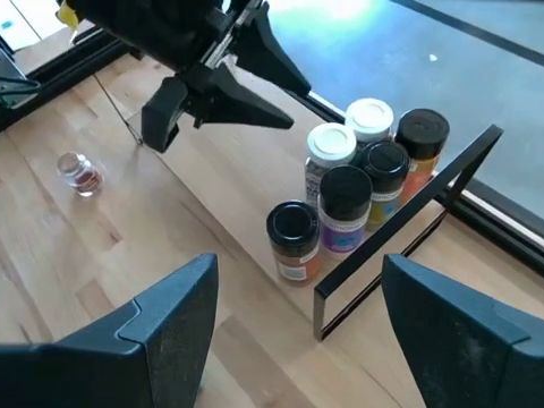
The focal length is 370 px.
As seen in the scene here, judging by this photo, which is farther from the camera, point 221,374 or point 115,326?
point 221,374

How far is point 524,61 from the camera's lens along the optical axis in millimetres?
1635

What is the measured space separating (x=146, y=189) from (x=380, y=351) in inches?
14.60

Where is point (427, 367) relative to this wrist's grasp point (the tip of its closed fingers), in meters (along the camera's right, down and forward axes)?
(0.025, 0.017, -0.028)

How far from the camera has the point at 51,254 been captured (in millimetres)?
489

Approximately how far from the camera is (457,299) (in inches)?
2.94

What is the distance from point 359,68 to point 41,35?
1.370m

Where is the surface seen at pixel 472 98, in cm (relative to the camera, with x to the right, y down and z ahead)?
(85.0, -45.1, 156.3)

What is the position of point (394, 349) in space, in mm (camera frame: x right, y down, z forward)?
(129, 153, 386)

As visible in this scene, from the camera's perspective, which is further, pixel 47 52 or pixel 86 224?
pixel 47 52

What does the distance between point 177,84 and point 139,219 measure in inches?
11.57

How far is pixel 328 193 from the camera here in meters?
0.312

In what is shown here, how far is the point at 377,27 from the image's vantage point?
1.878 meters

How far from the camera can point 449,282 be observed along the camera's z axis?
0.084m

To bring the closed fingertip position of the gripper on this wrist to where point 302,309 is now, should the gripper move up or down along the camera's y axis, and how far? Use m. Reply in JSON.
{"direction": "down", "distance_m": 0.091}

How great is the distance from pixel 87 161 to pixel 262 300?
1.046 feet

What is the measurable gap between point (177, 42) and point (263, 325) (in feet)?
0.984

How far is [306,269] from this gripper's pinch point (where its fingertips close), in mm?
243

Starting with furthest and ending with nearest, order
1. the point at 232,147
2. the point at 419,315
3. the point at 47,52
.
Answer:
1. the point at 47,52
2. the point at 232,147
3. the point at 419,315

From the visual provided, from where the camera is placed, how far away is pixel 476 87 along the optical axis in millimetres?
1590

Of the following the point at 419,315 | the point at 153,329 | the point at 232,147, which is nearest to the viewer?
the point at 153,329

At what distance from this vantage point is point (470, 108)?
154.0cm

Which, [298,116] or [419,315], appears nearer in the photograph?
[419,315]

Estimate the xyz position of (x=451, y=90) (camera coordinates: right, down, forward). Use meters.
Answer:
(0.783, -0.497, 1.604)

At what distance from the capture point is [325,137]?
345 mm

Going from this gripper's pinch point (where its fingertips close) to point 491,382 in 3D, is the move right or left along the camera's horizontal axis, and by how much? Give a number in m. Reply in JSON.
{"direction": "right", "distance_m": 0.028}
